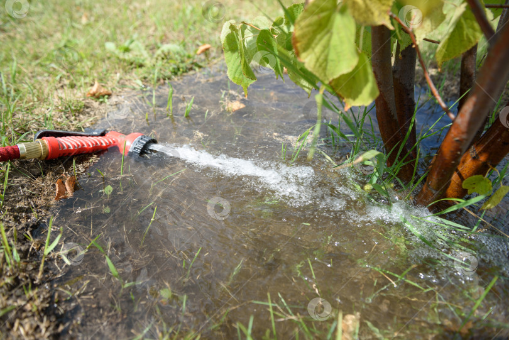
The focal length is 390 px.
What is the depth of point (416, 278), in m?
0.484
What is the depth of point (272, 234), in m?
0.545
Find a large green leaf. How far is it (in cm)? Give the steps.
Pixel: (236, 56)
Edge pixels: (227, 21), (247, 95)
Span in the image = √((247 - 227)² + (95 - 21)²) = 77 px
Actual span ≈ 9.8 cm
Depth = focal length · actual span / span in the image = 390 · 9.8 / 77 = 49.6 cm
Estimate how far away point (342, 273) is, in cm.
49.0
